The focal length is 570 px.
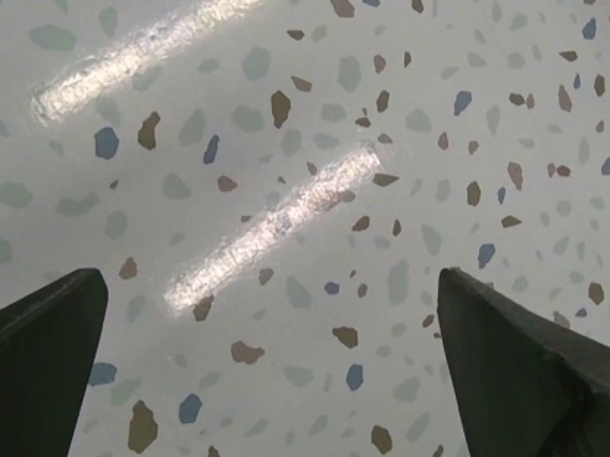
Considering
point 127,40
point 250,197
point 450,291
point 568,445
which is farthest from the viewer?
point 250,197

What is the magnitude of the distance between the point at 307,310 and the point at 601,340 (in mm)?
251

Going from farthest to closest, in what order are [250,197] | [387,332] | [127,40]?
[387,332], [250,197], [127,40]

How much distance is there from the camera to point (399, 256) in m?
0.358

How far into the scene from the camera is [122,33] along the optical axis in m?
0.279

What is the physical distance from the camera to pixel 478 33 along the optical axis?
37.2 centimetres

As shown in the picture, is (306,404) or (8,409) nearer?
(8,409)

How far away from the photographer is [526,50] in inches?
15.39

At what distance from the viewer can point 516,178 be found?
395 mm

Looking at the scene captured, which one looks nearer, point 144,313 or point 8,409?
point 8,409

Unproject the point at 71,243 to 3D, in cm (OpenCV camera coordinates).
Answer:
(-11.3, 0.7, 27.8)

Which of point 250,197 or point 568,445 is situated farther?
point 250,197

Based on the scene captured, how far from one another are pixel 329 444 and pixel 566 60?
1.018ft

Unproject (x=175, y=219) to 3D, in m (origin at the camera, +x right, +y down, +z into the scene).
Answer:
(-0.067, -0.005, 0.298)

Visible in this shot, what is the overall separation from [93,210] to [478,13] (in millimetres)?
273

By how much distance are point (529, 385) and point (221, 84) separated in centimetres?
24.6

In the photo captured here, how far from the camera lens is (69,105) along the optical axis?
272 millimetres

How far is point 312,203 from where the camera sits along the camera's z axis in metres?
0.330

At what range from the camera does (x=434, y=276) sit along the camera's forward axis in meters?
0.371

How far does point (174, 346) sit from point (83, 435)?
0.060m

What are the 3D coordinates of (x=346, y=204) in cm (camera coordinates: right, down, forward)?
(2.4, -1.4, 34.0)

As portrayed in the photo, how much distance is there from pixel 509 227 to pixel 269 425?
205 millimetres

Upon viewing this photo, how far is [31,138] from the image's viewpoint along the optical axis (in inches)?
10.46
